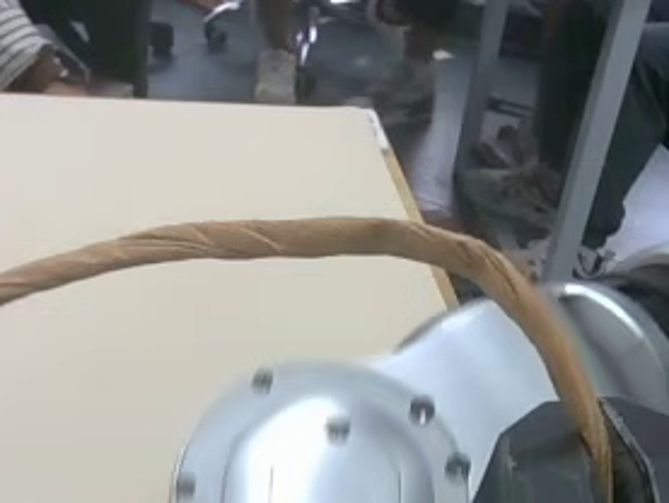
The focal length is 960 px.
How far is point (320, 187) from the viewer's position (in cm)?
65.5

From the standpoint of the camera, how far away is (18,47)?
1087mm

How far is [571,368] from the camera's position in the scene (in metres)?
0.087

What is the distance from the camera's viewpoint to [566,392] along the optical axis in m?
0.084

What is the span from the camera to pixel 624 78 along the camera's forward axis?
1261mm

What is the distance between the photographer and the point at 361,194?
0.654 metres

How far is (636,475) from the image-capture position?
7.3cm

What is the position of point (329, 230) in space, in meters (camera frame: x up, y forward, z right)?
(0.002, 0.103, 0.000)

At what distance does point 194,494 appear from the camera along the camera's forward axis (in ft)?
0.587

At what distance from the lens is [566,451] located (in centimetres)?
7.6

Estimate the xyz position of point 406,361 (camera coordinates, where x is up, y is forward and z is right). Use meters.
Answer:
(-0.024, 0.205, 0.016)
